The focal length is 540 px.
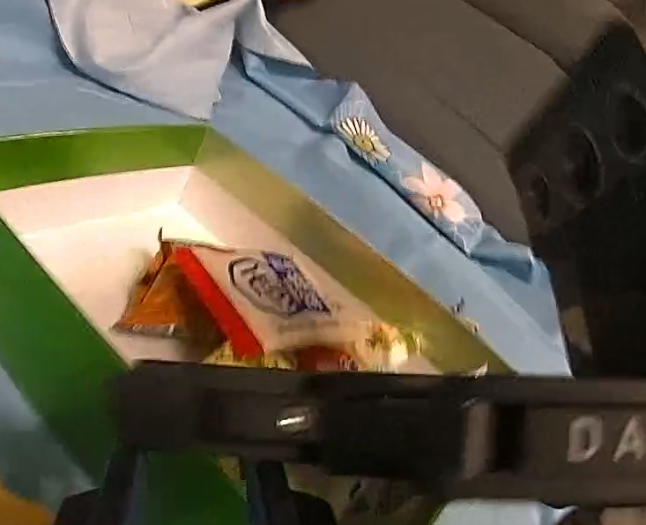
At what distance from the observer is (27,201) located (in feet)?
0.91

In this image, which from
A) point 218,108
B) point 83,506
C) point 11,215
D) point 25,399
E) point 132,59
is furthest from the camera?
point 218,108

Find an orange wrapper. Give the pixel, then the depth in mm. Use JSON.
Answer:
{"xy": [155, 303], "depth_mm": 277}

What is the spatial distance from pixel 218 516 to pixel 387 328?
0.18 m

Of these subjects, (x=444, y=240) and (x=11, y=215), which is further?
(x=444, y=240)

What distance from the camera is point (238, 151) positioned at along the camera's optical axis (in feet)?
1.20

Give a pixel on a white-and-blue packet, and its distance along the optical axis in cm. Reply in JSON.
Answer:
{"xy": [278, 290], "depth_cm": 28.5}

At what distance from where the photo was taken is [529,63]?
0.78m

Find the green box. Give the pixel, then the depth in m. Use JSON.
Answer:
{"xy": [27, 303], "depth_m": 0.191}

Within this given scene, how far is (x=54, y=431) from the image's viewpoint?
204mm

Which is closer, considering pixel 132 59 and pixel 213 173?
pixel 213 173

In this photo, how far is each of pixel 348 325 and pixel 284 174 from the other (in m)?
0.32

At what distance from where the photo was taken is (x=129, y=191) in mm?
349

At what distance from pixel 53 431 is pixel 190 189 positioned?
0.748ft

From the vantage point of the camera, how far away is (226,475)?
0.491ft

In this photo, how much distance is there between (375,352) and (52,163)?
0.21 m

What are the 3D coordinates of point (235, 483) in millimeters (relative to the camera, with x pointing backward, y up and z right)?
(-149, -65, -24)

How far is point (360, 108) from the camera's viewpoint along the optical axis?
654 mm

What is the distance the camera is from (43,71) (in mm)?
504

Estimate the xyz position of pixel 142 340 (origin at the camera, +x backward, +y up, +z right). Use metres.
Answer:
(-0.273, -0.041, -0.095)
